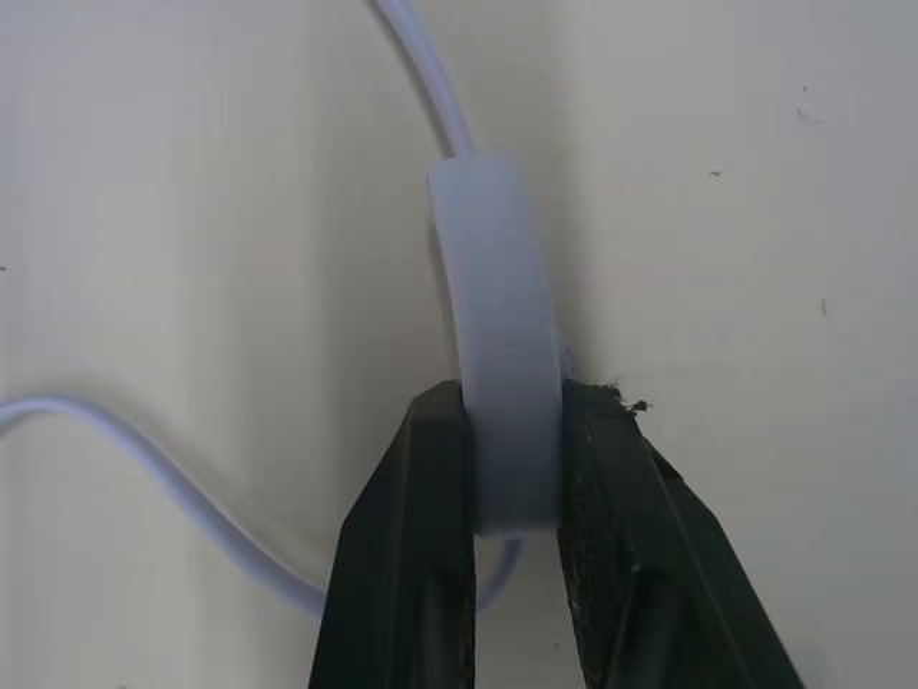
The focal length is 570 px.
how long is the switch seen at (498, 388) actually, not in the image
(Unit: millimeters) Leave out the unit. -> 56
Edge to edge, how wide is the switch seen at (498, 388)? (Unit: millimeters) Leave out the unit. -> 15
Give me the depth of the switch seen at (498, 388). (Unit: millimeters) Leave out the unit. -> 80
